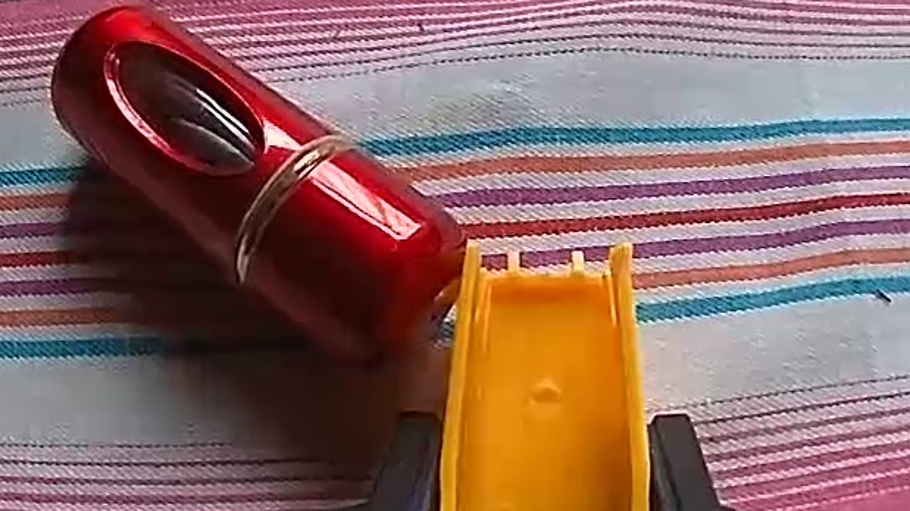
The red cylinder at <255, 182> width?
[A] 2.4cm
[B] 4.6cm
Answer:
[A]
